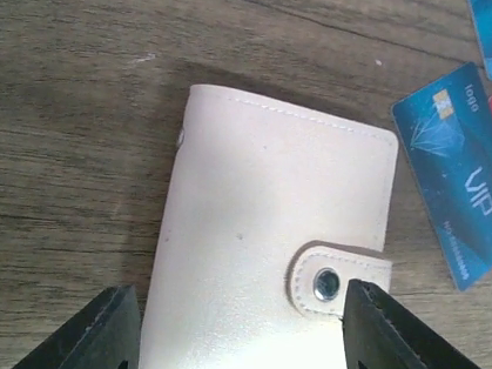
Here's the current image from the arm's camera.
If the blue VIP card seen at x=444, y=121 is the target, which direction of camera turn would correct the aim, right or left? right
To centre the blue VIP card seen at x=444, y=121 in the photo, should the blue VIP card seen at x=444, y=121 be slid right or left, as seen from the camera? left
